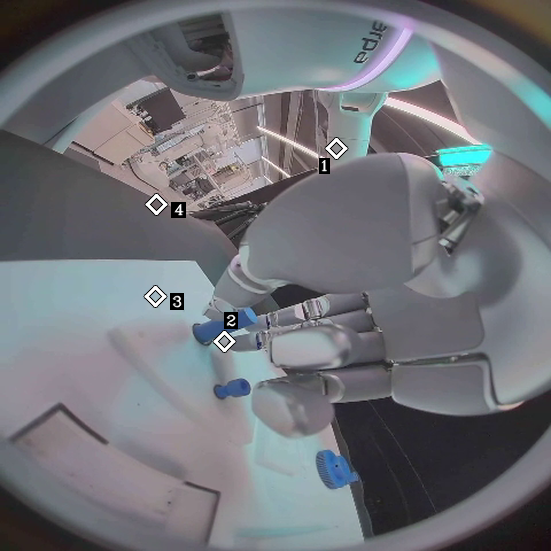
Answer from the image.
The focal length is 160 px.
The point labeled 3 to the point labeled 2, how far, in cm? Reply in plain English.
I get 7.4 centimeters.
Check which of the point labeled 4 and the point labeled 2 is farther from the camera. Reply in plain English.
I'd go with the point labeled 4.
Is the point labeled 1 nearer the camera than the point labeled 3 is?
No
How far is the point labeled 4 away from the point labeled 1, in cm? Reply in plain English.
I'd say 39.0 centimeters.
